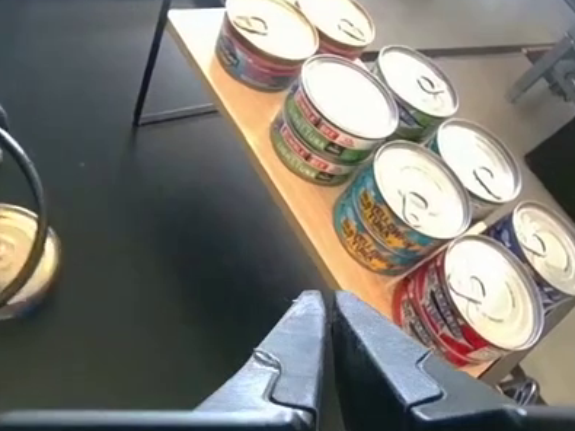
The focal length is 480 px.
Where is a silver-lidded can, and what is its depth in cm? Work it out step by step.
Pixel: (470, 149)
Edge pixels: (453, 120), (503, 204)
Apparent size = sqrt((503 - 453)^2 + (204 - 120)^2) = 98 px
Physical size ≈ 8.5 cm
Depth = focal length * physical size / apparent size = 480 * 8.5 / 98 = 41.6 cm
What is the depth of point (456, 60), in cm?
286.8
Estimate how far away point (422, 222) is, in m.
0.328
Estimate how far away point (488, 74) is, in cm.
295.2
